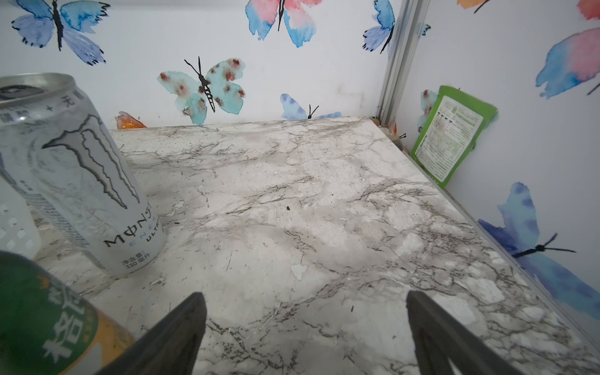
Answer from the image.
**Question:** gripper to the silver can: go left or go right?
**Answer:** Left.

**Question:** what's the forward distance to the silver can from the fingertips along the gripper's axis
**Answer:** 5.4 cm.

